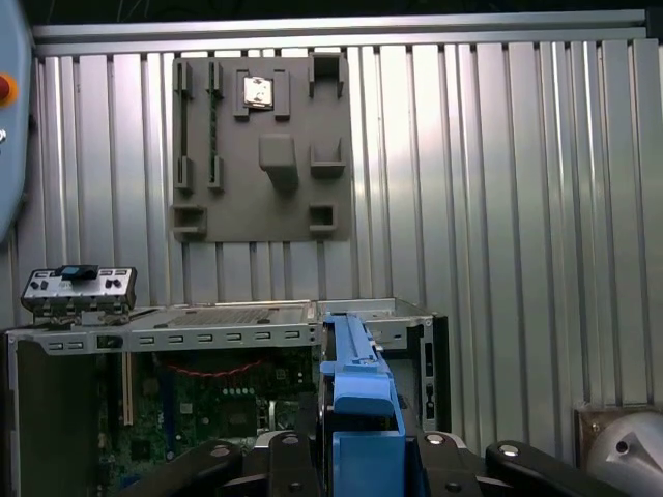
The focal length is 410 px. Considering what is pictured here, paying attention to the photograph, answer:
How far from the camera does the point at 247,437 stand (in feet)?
1.516

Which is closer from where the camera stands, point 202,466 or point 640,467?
point 202,466

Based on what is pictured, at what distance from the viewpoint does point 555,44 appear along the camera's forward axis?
1.655 ft

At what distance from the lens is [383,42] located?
1.629 ft

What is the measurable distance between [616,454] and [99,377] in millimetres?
591

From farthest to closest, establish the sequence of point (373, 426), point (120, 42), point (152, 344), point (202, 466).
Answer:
point (120, 42) > point (152, 344) > point (373, 426) > point (202, 466)

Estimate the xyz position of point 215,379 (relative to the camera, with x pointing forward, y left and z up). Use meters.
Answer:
(0.463, 0.131, -0.142)

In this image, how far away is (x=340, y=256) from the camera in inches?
19.25

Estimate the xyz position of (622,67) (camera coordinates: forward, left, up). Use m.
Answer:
(0.509, -0.365, 0.234)

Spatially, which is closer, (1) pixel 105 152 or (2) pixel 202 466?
(2) pixel 202 466

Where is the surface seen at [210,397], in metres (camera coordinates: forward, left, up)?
(0.462, 0.137, -0.162)

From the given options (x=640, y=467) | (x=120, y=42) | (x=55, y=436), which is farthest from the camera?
(x=120, y=42)

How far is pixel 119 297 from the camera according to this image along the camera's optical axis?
0.347m

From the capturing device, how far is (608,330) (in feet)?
1.647

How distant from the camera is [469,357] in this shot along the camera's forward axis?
1.621 feet

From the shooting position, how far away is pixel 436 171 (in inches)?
19.54

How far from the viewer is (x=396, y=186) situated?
1.621ft

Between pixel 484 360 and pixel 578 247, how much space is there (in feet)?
0.599

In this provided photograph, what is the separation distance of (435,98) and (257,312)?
1.091ft

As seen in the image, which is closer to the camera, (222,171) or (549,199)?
(222,171)

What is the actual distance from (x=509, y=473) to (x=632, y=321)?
1.703 feet

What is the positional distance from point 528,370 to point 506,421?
0.069 meters

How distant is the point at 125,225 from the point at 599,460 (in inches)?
24.34
